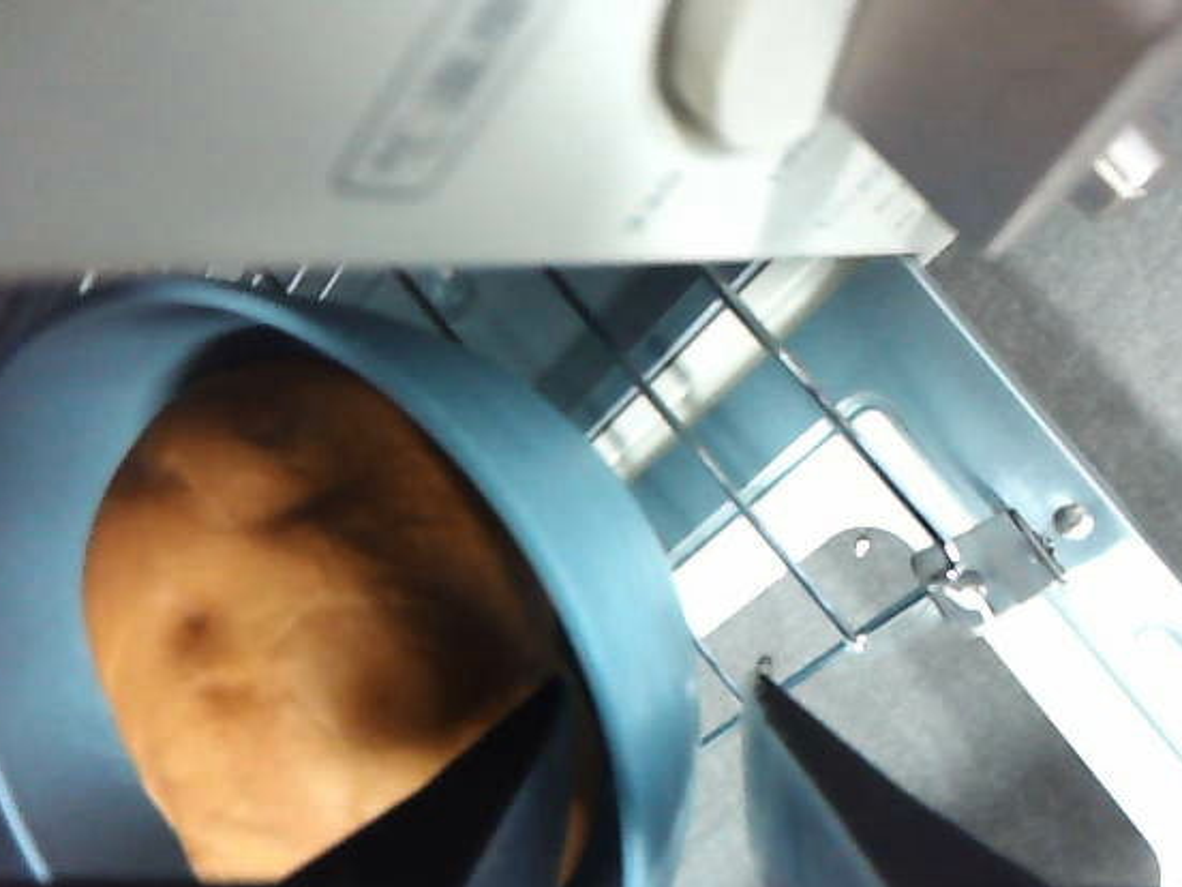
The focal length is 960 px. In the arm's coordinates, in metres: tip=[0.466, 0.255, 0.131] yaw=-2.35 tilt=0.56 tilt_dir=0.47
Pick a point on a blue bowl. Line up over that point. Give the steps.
Blue bowl: pixel (82, 386)
Where the gripper would land: (667, 697)
Offset right in the image ≈ -0.077 m
Offset up in the image ≈ 0.041 m
Image right, in the arm's axes = (cos(yaw), sin(yaw)) = (cos(-2.35), sin(-2.35)) = (-0.703, -0.711)
Image up, in the arm's axes = (-sin(yaw), cos(yaw)) = (0.711, -0.703)
Move = offset right × image right + offset up × image up = -0.077 × (-0.703, -0.711) + 0.041 × (0.711, -0.703) = (0.083, 0.026) m
Target = tip + move = (0.466, 0.255) + (0.083, 0.026) = (0.549, 0.281) m
Length of the move = √(0.083² + 0.026²) = 0.087 m
Lined up already (within 0.02 m)? 0.087 ≥ 0.02, so no
